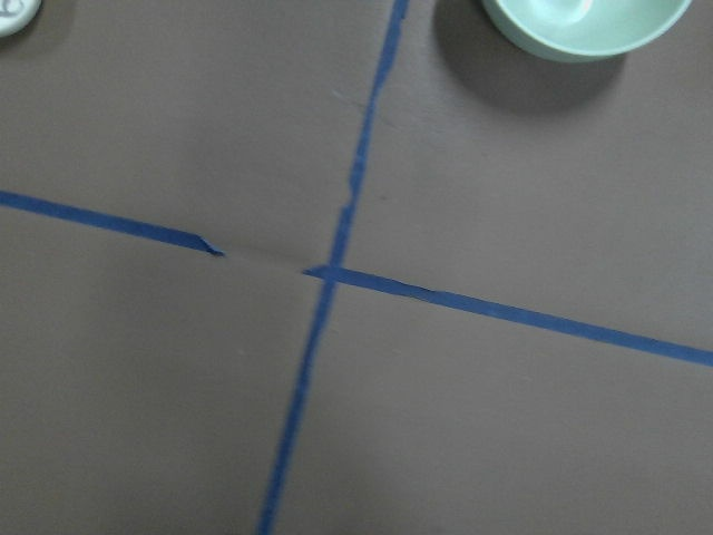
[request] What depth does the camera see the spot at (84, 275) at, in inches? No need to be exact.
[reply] About 13 inches.
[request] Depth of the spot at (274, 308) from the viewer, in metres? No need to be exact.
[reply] About 0.34 metres.
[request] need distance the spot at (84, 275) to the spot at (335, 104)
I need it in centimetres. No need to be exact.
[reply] About 20 centimetres.
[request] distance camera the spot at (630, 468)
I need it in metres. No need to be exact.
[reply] About 0.36 metres.
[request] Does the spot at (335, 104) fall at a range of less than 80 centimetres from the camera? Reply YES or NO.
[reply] YES.
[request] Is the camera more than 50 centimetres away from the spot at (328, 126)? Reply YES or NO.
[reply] NO.
